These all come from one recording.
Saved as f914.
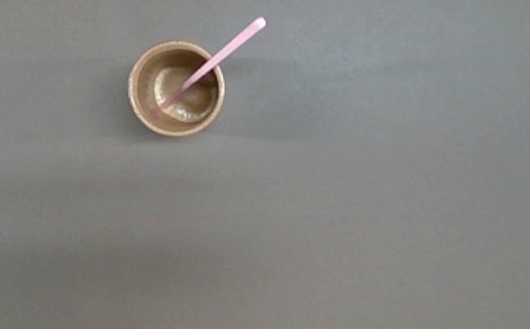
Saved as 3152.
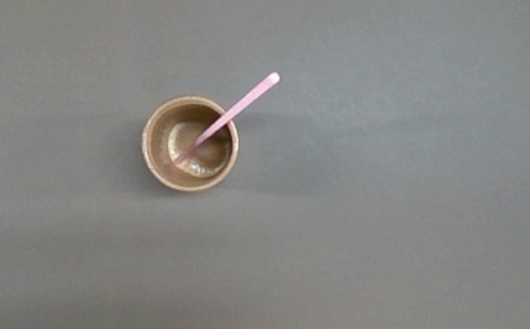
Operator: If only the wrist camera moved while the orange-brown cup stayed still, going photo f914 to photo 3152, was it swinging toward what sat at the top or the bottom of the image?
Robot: The top
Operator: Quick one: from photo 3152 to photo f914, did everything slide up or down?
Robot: Up
